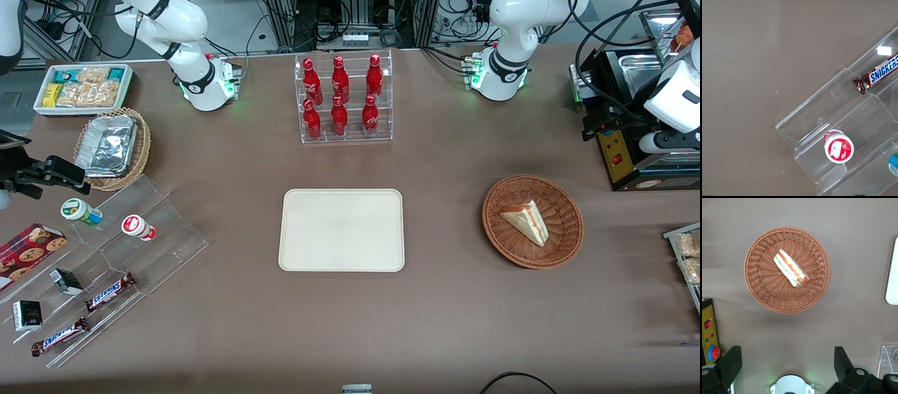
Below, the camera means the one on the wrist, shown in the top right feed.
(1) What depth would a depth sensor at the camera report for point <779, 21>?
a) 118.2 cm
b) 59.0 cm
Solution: b) 59.0 cm
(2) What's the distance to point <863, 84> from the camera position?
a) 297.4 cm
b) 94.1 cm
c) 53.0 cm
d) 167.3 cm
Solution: c) 53.0 cm
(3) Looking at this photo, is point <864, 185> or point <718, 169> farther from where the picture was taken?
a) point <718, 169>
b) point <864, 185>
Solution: a) point <718, 169>
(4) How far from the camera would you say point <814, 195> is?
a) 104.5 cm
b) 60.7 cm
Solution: b) 60.7 cm
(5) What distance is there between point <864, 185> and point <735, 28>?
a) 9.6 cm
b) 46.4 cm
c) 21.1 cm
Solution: b) 46.4 cm
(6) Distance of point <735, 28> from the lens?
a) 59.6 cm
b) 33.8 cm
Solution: a) 59.6 cm
